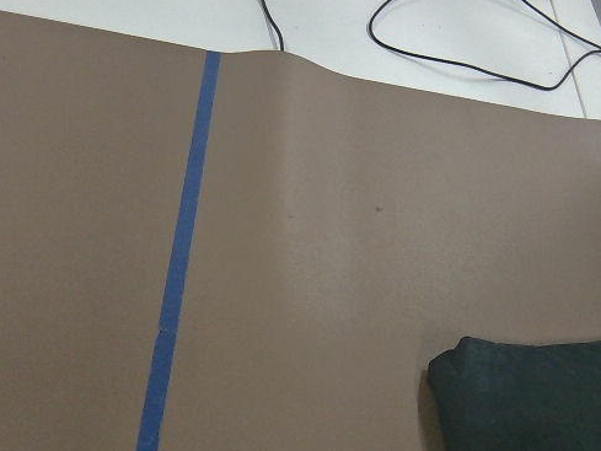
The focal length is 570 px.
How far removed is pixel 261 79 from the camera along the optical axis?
0.41 meters

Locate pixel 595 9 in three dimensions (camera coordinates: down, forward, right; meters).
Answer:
(-0.290, 0.741, 0.395)

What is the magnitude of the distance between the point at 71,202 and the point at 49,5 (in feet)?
1.01

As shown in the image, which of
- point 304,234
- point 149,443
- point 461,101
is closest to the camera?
point 149,443

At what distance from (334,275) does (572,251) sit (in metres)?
0.17

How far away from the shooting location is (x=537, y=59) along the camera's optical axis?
66.2 cm

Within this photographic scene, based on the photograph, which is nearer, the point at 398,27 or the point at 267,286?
the point at 267,286

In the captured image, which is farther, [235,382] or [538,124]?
[538,124]

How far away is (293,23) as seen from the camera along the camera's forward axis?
60.9cm

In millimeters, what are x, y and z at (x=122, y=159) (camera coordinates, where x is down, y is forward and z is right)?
(-41, 357, -109)

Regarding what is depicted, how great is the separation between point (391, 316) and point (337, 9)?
0.42 meters

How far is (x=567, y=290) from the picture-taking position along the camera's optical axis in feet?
1.21

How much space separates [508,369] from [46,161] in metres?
0.30

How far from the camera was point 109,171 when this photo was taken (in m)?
0.35

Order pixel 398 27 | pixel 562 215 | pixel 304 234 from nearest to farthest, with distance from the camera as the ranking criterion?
pixel 304 234 < pixel 562 215 < pixel 398 27

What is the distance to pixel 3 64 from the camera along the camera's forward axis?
0.38m

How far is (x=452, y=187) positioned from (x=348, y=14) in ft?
1.05

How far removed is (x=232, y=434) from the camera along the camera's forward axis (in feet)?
0.94

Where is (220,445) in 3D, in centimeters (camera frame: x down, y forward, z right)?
(10.8, 28.4, -3.9)

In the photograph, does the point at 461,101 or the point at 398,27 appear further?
the point at 398,27

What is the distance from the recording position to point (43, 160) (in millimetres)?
346

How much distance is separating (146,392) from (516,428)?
0.20m

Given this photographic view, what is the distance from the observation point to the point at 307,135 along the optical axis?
39.4cm
